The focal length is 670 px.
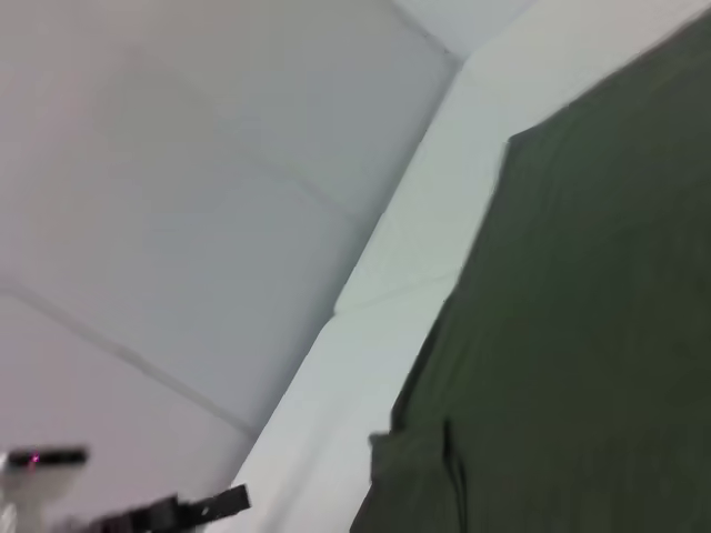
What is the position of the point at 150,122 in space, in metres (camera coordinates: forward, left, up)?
(1.007, 0.314, 0.217)

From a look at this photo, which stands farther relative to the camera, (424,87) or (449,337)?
(424,87)

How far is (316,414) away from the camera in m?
0.83

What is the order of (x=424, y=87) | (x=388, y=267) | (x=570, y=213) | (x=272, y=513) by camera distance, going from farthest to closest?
(x=424, y=87), (x=388, y=267), (x=272, y=513), (x=570, y=213)

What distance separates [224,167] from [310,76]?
0.23 m

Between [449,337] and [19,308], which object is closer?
[449,337]

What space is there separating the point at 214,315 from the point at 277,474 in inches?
11.15

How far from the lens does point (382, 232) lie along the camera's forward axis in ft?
3.51

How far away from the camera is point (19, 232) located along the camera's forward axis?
89.8 cm

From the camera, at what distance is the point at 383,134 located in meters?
1.20

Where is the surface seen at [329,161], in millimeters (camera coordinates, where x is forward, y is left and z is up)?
(1141, 55, 182)

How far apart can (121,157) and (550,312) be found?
0.69 meters

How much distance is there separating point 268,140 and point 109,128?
242 millimetres

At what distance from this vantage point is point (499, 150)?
33.67 inches

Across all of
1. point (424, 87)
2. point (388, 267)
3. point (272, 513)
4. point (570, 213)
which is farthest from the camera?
point (424, 87)

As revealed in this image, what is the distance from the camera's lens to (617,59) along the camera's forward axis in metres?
0.72

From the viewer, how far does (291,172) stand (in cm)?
110.5

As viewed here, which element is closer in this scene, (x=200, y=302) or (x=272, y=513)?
(x=272, y=513)

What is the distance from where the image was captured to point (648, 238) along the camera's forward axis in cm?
49.1

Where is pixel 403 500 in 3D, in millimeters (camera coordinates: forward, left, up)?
(539, -33, -185)

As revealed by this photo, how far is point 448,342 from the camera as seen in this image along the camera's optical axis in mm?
644

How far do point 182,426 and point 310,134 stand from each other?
0.51m

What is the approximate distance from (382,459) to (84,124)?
66.1 cm
